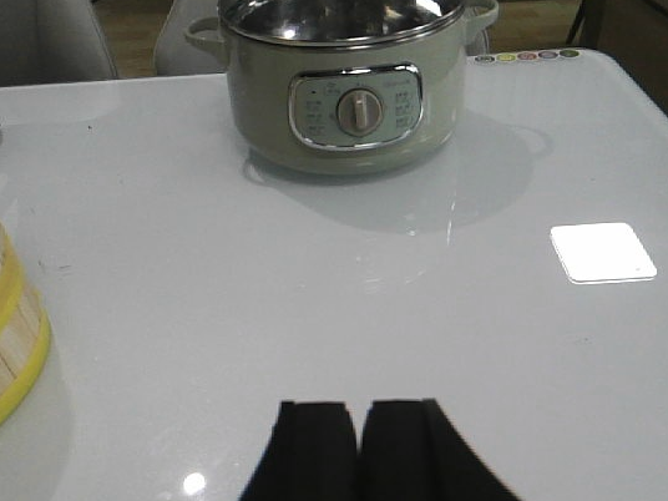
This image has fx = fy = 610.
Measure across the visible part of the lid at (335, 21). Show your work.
Physical size ≈ 20.6 cm
Opposite edges: (221, 21), (449, 21)
Size in the image = 449 − 221 = 228 px
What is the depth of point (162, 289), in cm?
50.8
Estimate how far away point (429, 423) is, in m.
0.105
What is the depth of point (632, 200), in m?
0.575
